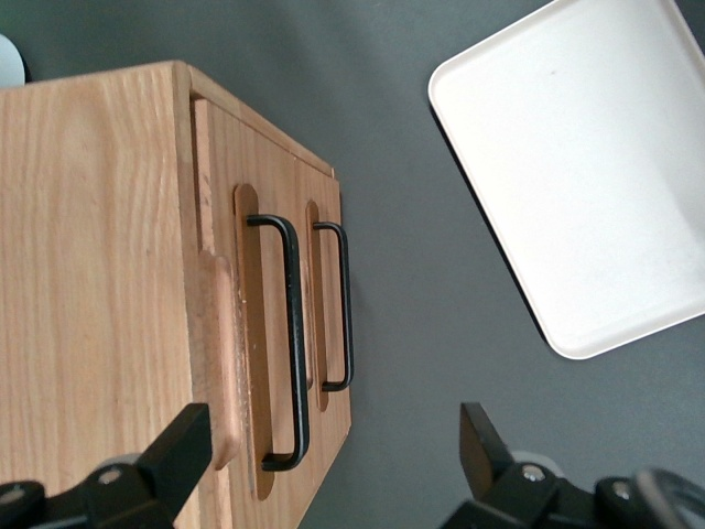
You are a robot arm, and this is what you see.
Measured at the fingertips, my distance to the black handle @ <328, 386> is 28 cm.
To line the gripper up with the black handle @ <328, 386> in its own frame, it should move 2 cm to the left and 10 cm down.
